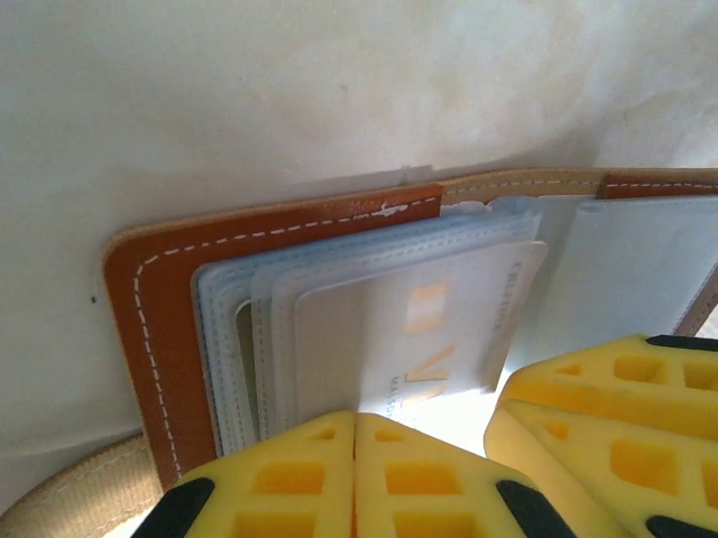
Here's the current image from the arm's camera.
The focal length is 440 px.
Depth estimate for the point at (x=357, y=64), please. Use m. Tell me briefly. About 0.065 m from the camera.
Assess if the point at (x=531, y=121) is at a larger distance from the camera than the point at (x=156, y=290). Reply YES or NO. YES
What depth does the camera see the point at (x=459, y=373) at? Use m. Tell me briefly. It's roughly 0.103 m from the lens.
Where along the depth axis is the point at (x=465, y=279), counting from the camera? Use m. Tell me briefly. About 0.087 m from the camera.
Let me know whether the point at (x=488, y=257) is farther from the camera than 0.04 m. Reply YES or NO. YES
